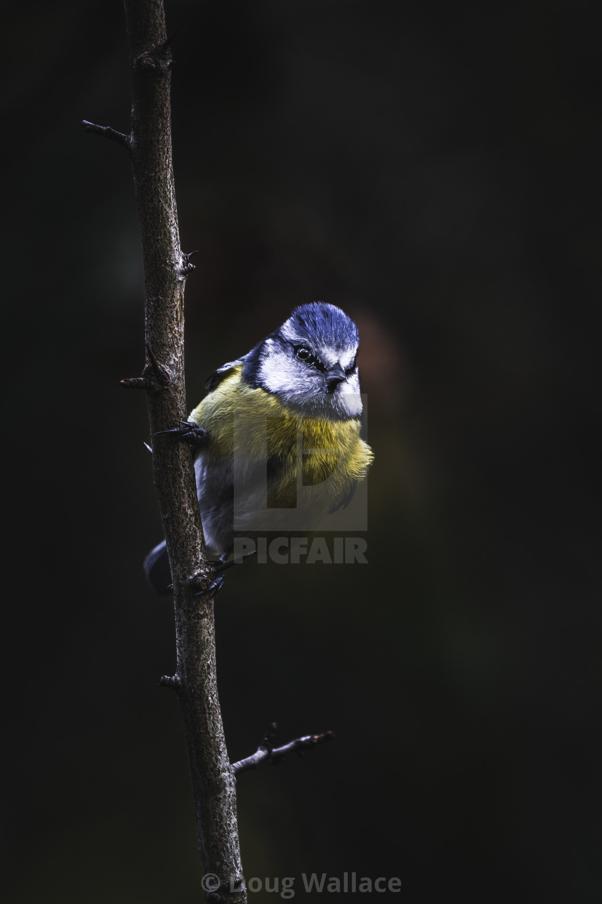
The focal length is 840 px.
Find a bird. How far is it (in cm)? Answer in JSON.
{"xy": [277, 437], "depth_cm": 22.4}
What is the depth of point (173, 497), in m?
0.187
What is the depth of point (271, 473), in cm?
22.4
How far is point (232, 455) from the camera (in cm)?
22.4
